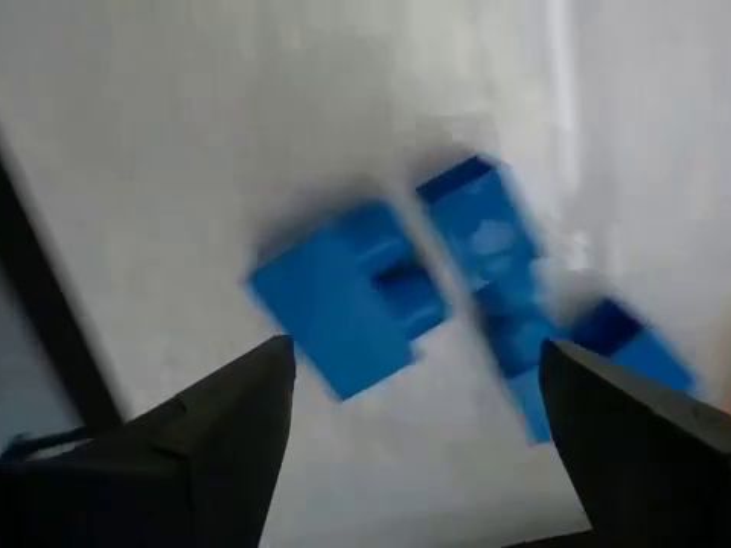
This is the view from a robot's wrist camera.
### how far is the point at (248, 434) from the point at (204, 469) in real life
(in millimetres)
14 millimetres.

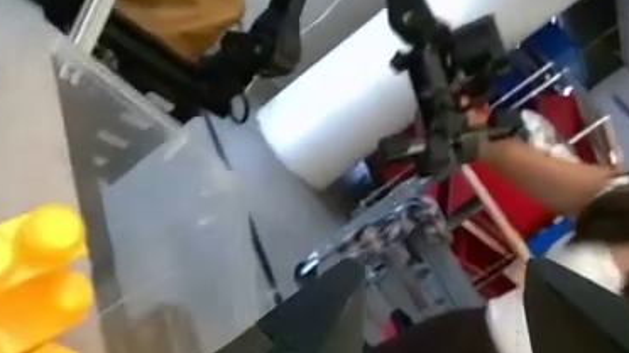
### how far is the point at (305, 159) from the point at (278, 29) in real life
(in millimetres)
2627 millimetres.

